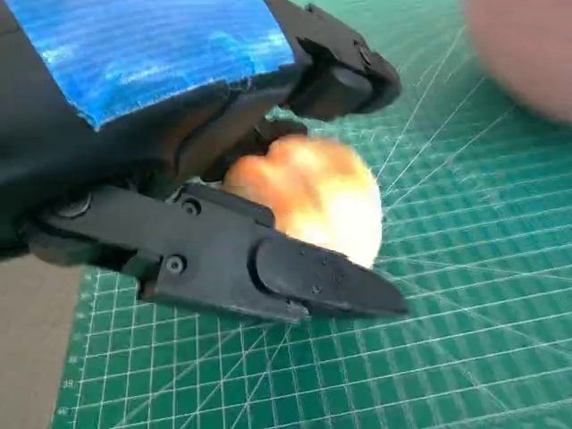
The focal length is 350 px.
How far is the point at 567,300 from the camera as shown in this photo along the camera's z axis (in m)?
0.14

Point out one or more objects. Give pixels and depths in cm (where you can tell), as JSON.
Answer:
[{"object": "roll", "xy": [317, 191]}, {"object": "bowl", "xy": [527, 54], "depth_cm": 17.1}]

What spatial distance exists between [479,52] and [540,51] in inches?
2.00

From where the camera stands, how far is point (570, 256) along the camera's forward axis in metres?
0.15

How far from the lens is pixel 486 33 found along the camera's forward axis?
190 mm

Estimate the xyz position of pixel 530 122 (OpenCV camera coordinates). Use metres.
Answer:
(0.140, -0.054, 0.198)

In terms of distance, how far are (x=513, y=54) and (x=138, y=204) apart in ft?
0.66

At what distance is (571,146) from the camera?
0.608ft

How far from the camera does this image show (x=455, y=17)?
10.62 inches

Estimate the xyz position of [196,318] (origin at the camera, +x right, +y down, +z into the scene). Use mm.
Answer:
(-38, 44, 151)

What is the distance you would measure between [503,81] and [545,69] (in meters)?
0.04

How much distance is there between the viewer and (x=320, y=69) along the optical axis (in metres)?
0.11

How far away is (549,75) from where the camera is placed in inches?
6.60

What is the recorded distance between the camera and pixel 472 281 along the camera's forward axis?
0.488 feet
